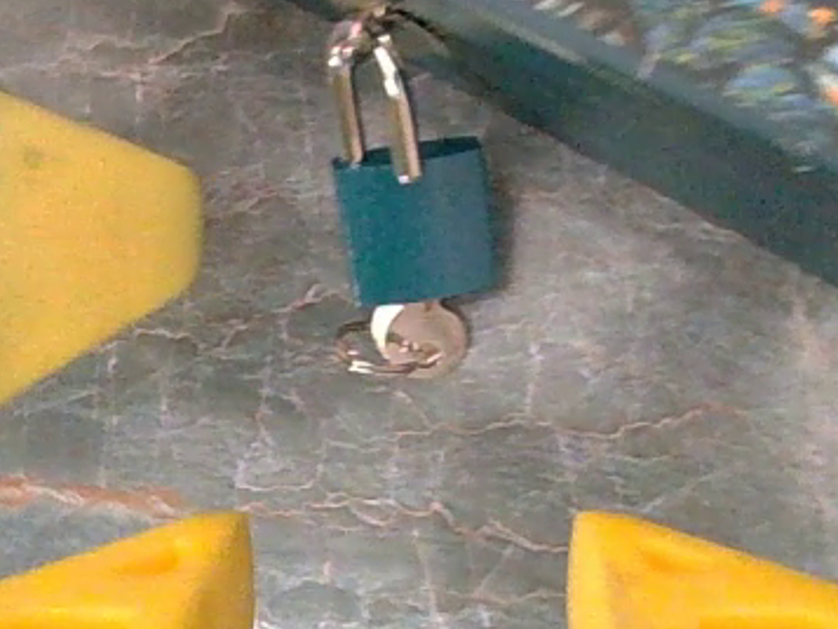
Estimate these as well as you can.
TCP to the padlock at <416, 221> along tool axis: 63 millimeters
the key at <416, 336> sideways correction: right: 1 millimeter
gripper-frame in-plane TCP move to the padlock at <416, 221>: right: 1 millimeter / up: 6 millimeters
